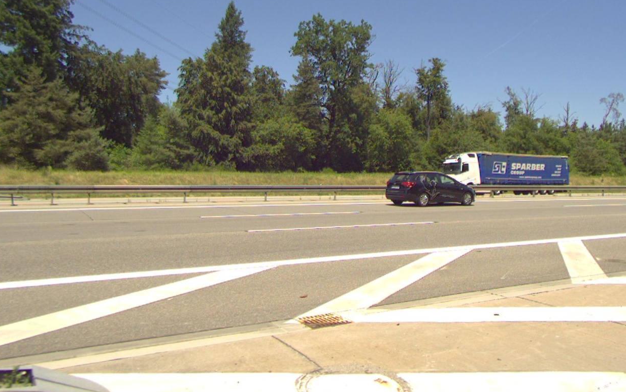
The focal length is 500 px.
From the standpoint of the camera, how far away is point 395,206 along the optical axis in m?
19.7

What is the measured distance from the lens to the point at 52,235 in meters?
10.00

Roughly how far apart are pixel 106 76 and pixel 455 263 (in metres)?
68.1

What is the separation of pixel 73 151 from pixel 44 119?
5780mm

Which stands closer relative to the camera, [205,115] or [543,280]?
[543,280]

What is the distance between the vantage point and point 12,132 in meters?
52.1

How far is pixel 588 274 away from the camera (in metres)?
7.65

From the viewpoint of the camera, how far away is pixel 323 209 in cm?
1764

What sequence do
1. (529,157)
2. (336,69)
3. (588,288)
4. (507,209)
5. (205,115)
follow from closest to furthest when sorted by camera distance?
(588,288)
(507,209)
(529,157)
(205,115)
(336,69)

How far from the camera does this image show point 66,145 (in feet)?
177

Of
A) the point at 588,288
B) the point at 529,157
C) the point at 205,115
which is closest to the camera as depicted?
the point at 588,288

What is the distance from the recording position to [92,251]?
331 inches

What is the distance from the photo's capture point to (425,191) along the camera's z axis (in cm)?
2185

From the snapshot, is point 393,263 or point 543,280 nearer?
point 543,280

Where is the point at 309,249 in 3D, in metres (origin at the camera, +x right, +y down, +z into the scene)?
(-0.07, 0.91, 9.05)

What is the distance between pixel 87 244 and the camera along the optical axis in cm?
903

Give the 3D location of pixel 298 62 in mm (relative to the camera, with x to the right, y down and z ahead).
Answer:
(-2202, -19622, 75341)

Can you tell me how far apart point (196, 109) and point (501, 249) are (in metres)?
61.3

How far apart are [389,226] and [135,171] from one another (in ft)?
139

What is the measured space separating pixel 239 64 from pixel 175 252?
223ft

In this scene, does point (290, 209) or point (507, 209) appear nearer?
point (290, 209)

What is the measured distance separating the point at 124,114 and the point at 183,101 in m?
10.8

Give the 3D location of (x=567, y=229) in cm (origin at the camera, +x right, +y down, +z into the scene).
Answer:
(656, 80, 1331)
